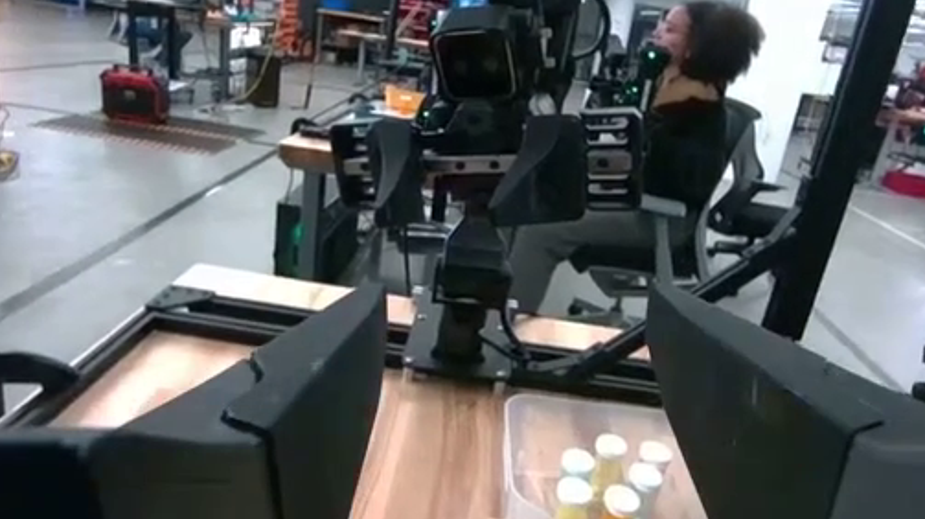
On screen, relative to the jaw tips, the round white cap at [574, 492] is lower.
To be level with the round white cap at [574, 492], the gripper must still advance 10.3 in.
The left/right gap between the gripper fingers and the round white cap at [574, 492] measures 2.6 in right.
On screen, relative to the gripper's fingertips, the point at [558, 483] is lower.
